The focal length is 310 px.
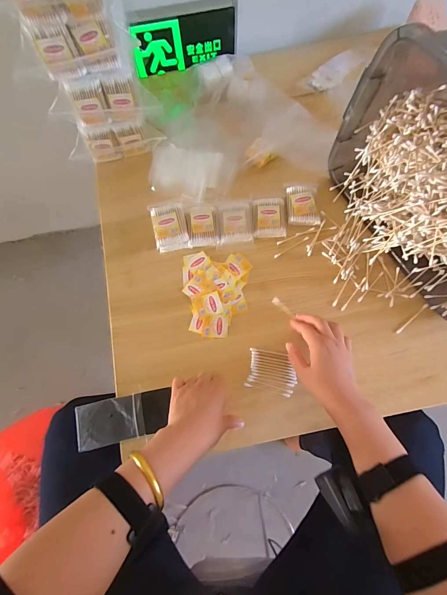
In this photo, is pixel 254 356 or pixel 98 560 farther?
pixel 254 356

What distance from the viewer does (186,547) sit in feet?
2.70

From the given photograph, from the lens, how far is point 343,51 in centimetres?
65.3

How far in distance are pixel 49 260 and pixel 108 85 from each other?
2.646ft

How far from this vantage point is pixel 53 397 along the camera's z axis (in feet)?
3.49

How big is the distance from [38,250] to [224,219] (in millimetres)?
875

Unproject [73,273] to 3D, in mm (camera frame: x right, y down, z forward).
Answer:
(-572, -91, 1164)

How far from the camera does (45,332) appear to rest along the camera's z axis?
1129 mm

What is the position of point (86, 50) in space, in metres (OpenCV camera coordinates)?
(-0.205, -0.371, 0.458)

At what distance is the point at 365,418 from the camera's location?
36.4 centimetres

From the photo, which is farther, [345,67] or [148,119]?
[345,67]

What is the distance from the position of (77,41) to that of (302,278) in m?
0.49

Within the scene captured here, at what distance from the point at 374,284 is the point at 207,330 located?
0.939ft

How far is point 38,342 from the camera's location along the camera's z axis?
3.641 feet

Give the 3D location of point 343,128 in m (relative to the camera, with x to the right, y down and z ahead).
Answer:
(0.198, -0.279, 0.503)

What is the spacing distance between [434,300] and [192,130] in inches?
20.99

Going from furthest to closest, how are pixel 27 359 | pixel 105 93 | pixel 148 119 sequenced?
pixel 27 359
pixel 148 119
pixel 105 93

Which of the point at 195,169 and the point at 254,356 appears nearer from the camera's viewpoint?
the point at 254,356

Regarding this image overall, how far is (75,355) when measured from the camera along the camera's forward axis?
3.740 feet

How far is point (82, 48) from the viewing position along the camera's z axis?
0.46 m

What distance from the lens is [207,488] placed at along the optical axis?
2.878ft

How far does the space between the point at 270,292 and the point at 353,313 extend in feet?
0.46

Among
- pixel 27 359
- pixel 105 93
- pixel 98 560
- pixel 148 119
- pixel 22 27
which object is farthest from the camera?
pixel 27 359
